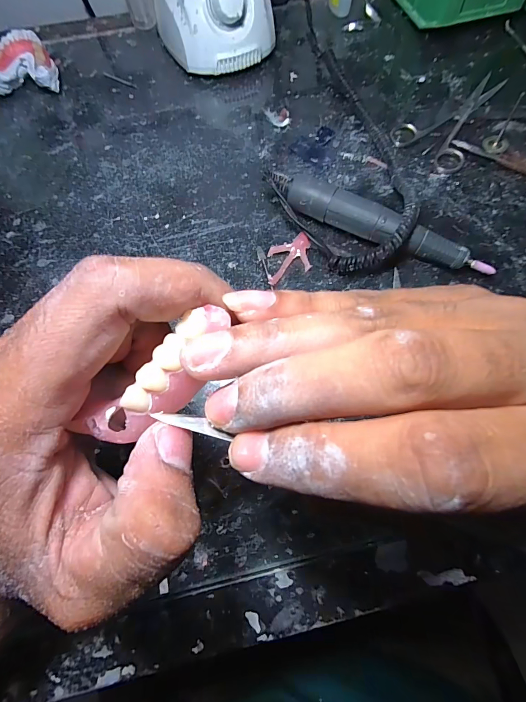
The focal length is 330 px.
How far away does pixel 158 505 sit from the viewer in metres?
0.075

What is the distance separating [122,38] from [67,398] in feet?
1.607

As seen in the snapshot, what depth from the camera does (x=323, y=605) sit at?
19.0 centimetres

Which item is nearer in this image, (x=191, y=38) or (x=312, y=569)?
(x=312, y=569)

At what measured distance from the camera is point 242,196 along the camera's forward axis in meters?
0.296

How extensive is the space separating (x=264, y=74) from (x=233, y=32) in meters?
0.046

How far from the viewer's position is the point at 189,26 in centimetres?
31.3

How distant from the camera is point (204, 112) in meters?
0.336

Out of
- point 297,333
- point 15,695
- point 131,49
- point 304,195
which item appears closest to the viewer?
point 297,333

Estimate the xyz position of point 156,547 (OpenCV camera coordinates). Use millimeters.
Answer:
(-23, 43, 73)

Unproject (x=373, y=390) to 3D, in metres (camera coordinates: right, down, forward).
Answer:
(0.024, 0.008, 0.071)

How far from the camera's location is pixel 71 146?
323mm

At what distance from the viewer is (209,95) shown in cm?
34.5

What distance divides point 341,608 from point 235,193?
1.032ft

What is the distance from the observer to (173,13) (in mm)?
316

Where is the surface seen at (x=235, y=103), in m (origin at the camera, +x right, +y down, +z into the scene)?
(-0.028, -0.252, 0.341)

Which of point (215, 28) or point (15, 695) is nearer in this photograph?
point (15, 695)

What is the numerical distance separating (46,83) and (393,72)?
1.164ft

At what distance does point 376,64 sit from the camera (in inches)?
14.03

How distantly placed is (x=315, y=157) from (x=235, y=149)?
77mm

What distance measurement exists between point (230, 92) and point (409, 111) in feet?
0.600

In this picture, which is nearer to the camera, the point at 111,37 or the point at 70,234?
the point at 70,234

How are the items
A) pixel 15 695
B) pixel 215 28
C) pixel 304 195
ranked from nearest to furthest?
pixel 15 695 < pixel 304 195 < pixel 215 28
